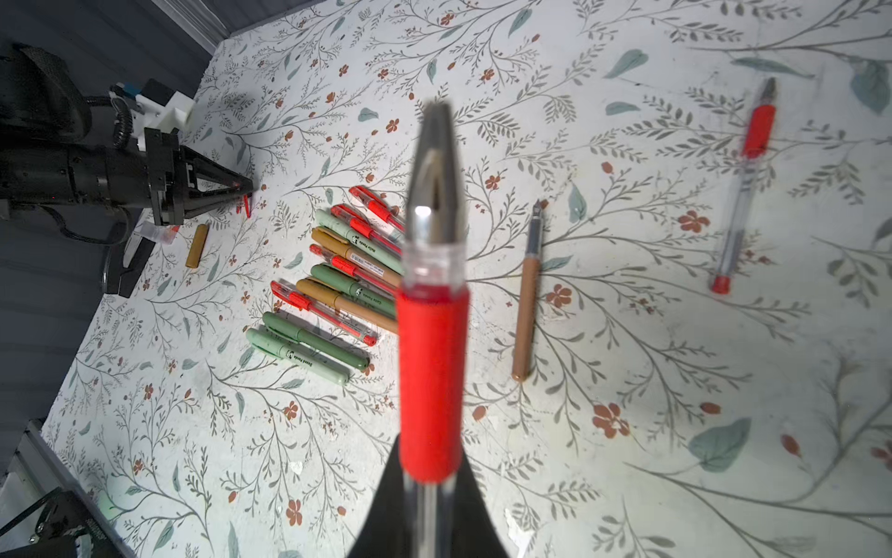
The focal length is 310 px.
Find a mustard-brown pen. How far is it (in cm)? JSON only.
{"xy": [534, 241], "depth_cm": 22.7}
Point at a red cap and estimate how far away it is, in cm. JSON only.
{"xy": [723, 282], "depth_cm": 17.7}
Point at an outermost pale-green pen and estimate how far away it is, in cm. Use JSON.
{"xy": [267, 343], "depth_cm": 30.7}
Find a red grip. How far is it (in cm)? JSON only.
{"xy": [763, 115], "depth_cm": 18.9}
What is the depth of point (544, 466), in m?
0.193
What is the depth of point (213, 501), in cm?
29.5
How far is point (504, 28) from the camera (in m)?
0.311
